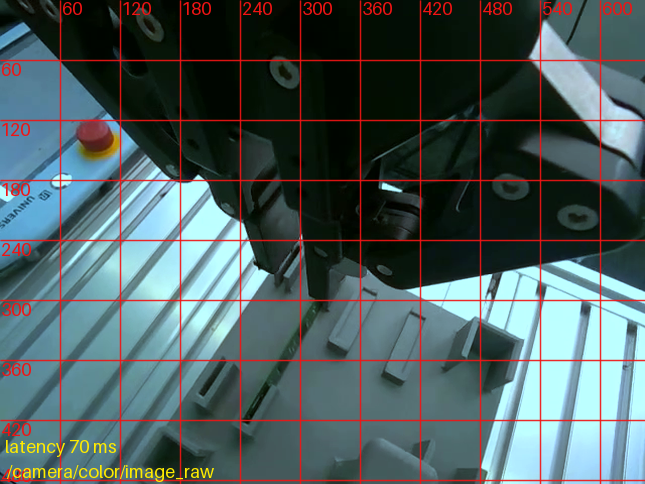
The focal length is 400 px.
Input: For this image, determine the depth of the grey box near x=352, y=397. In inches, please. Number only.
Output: 11.5
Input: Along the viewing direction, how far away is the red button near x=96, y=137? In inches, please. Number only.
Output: 13.8
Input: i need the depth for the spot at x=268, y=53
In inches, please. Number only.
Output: 2.5
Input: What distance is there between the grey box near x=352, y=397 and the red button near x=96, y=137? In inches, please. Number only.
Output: 12.2
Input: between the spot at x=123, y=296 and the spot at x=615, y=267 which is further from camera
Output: spot at x=615, y=267
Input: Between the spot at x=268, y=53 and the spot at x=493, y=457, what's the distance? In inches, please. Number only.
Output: 12.4
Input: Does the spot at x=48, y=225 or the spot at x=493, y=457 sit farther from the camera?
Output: spot at x=48, y=225
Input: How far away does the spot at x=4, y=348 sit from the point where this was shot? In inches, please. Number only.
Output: 12.0
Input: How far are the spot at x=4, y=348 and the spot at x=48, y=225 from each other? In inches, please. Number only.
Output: 4.0
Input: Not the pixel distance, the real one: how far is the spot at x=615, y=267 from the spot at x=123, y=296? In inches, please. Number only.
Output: 57.0
